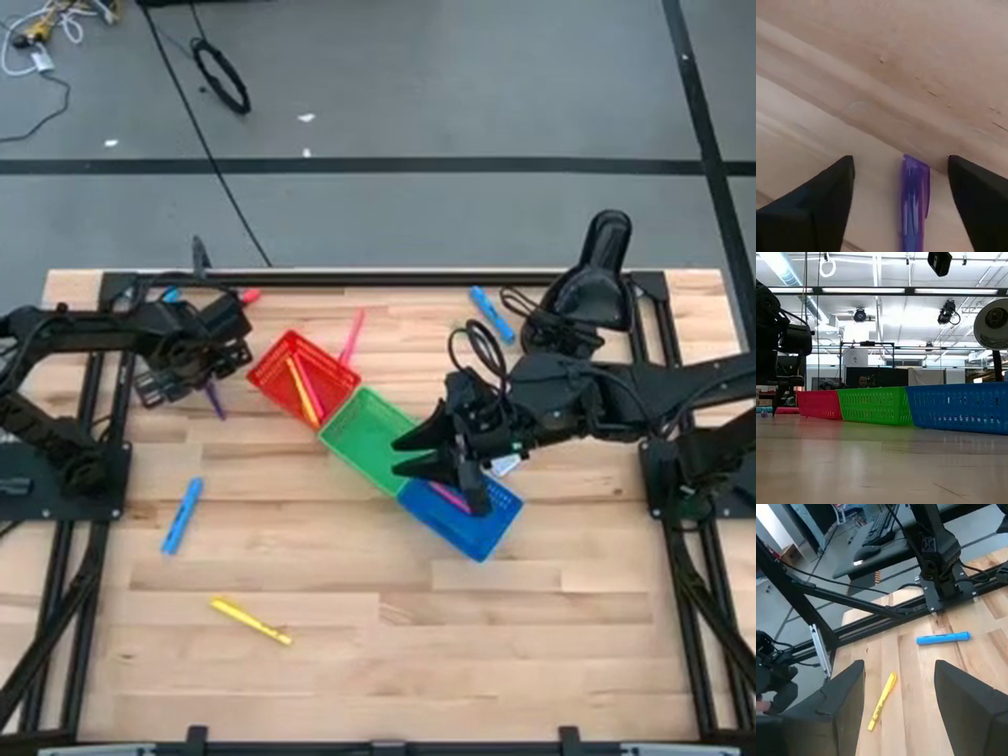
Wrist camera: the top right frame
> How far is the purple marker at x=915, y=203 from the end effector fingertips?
2.0 centimeters
